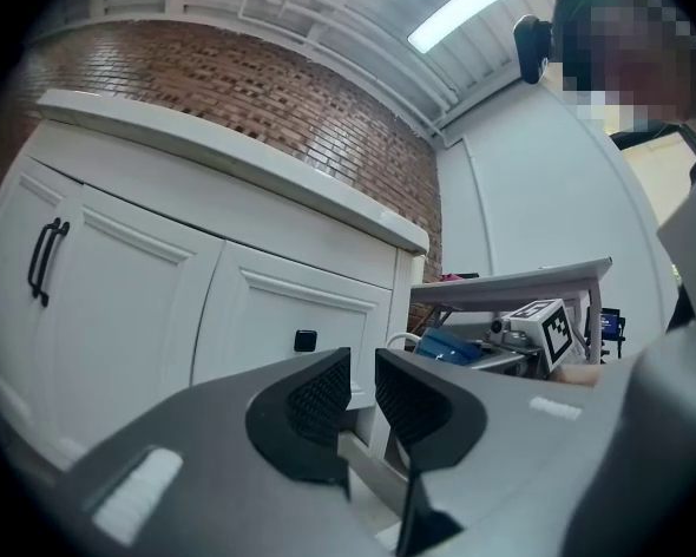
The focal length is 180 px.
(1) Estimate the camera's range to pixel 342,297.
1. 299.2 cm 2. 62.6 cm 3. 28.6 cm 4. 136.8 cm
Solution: 3
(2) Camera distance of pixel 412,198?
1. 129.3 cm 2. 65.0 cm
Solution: 1
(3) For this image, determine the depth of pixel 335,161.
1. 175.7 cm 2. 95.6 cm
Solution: 2
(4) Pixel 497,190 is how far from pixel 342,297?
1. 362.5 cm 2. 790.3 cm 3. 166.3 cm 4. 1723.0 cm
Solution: 3
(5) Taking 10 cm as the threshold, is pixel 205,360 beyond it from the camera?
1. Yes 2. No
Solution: 1
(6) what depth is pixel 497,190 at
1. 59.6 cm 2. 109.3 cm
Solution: 2
